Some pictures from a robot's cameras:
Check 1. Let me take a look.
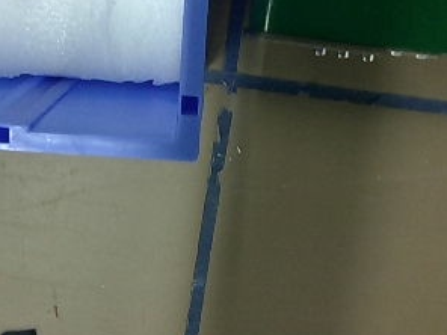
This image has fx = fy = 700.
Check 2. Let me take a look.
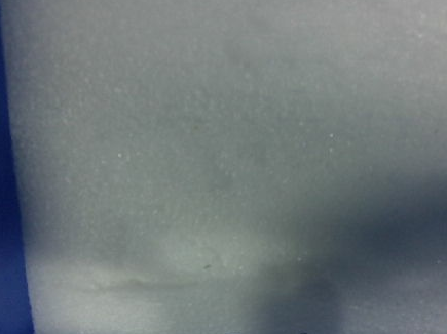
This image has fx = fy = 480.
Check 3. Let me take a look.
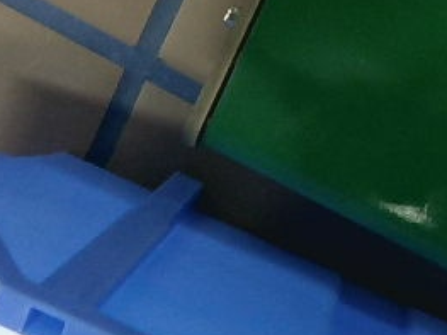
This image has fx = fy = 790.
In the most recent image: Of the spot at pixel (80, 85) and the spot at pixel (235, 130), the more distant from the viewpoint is the spot at pixel (80, 85).
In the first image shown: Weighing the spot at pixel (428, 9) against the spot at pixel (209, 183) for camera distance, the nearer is the spot at pixel (428, 9).
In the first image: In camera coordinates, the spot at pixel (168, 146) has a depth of 13.9 inches.
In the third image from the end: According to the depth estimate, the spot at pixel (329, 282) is 20.9 inches from the camera.
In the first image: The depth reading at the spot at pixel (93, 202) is 20.1 inches.
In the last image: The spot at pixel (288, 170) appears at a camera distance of 10.6 inches.
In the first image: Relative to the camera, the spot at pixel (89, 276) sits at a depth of 20.8 inches.
